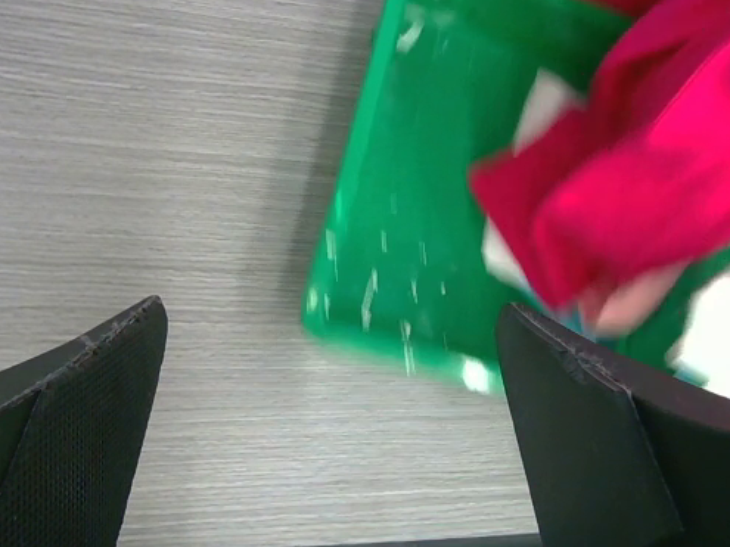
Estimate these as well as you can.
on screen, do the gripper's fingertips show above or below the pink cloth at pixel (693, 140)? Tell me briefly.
The gripper's fingertips appear below the pink cloth at pixel (693, 140) in the image.
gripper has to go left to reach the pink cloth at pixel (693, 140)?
no
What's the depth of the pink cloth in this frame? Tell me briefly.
Approximately 27.2 centimeters.
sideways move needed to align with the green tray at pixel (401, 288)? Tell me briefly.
About 3.8 centimeters to the right, I think.
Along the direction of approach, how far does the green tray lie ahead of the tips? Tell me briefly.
About 13.0 centimeters, forward only.
